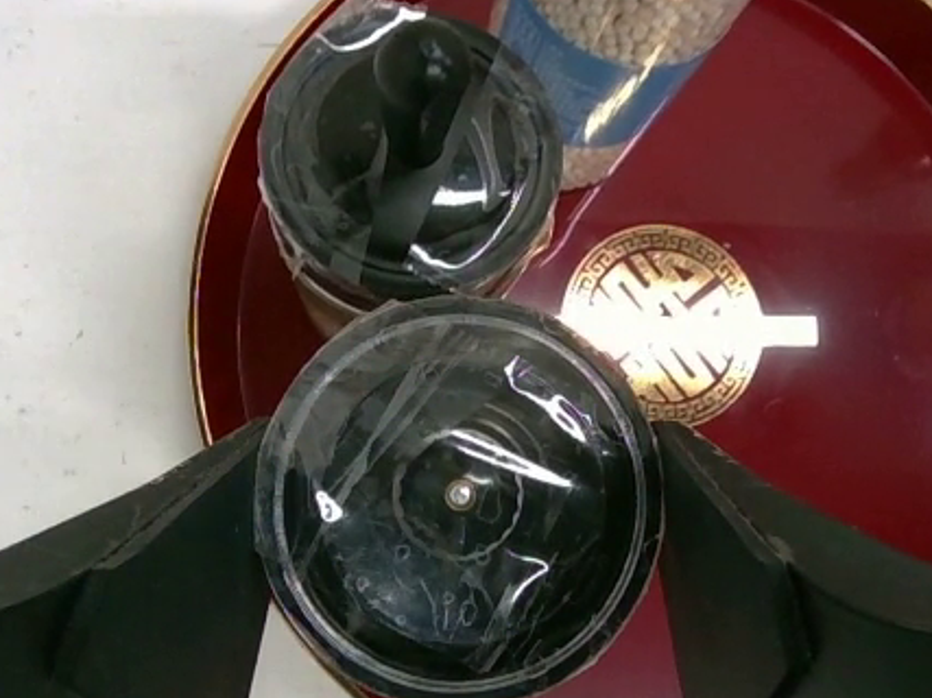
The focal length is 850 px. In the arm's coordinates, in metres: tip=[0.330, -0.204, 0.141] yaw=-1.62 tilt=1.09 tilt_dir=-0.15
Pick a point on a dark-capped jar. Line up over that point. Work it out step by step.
Dark-capped jar: at (457, 465)
Going straight down, the gripper lands at: (467, 440)
Error right in the picture ~ -0.005 m
Error up in the picture ~ -0.005 m
Picture right, in the arm's axes = (cos(yaw), sin(yaw)) = (cos(-1.62), sin(-1.62)) = (-0.049, -0.999)
Picture up, in the arm's axes = (-sin(yaw), cos(yaw)) = (0.999, -0.049)
Move = error right * picture right + error up * picture up = -0.005 * (-0.049, -0.999) + (-0.005) * (0.999, -0.049) = (-0.005, 0.005) m
Goal = tip + move = (0.330, -0.204) + (-0.005, 0.005) = (0.325, -0.199) m
Length of the move = sqrt((-0.005)**2 + 0.005**2) = 0.007 m
Already lined up (within 0.02 m)? 0.007 < 0.02, so yes
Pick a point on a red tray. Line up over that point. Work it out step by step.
Red tray: at (904, 356)
Going straight down, the gripper lands at: (467, 440)
Error right in the picture ~ 0.175 m
Error up in the picture ~ 0.043 m
Picture right, in the arm's axes = (cos(yaw), sin(yaw)) = (cos(-1.62), sin(-1.62)) = (-0.049, -0.999)
Picture up, in the arm's axes = (-sin(yaw), cos(yaw)) = (0.999, -0.049)
Move = error right * picture right + error up * picture up = 0.175 * (-0.049, -0.999) + 0.043 * (0.999, -0.049) = (0.034, -0.177) m
Goal = tip + move = (0.330, -0.204) + (0.034, -0.177) = (0.364, -0.381) m
Length of the move = sqrt(0.034**2 + (-0.177)**2) = 0.180 m
Already lined up (within 0.02 m)? 0.180 >= 0.02, so no
